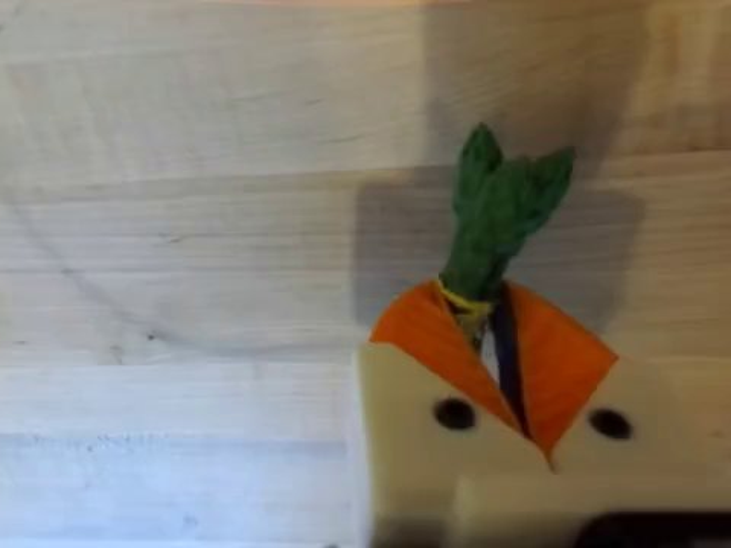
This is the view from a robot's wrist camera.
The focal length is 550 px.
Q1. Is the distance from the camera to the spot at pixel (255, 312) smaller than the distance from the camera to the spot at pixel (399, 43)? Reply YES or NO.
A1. NO.

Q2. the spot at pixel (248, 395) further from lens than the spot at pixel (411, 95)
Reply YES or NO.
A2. YES.

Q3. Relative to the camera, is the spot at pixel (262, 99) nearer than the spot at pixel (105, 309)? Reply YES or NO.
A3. YES.

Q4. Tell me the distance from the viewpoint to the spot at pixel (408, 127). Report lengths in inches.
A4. About 8 inches from the camera.

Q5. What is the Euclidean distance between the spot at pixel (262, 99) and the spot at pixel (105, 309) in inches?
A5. approx 5 inches

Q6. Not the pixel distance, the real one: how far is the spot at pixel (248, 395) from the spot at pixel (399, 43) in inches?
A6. Roughly 7 inches in a straight line.

